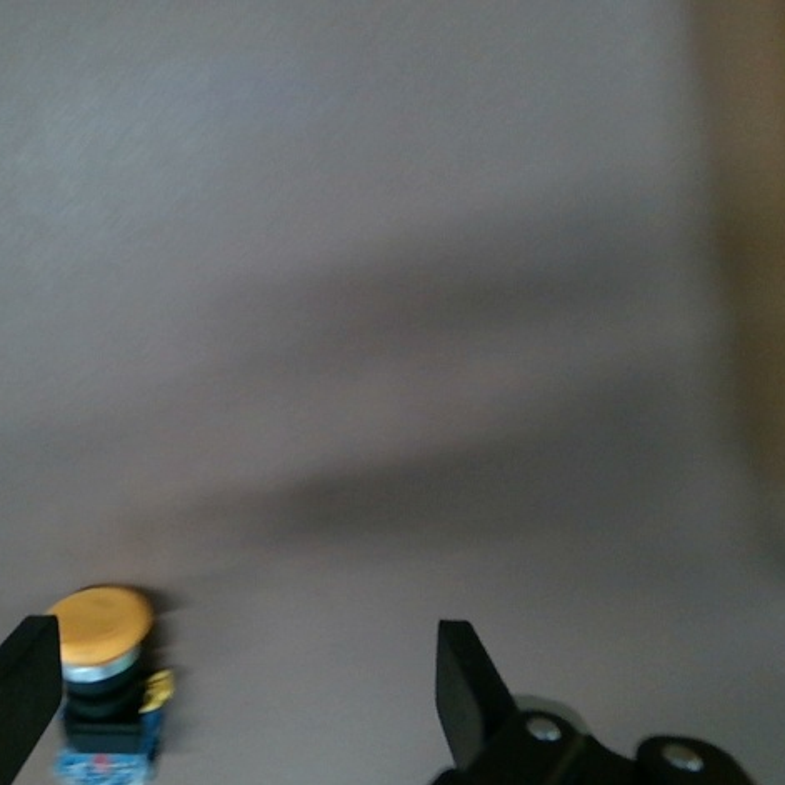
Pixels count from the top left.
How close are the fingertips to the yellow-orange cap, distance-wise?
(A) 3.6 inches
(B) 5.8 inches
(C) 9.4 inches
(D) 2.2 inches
A

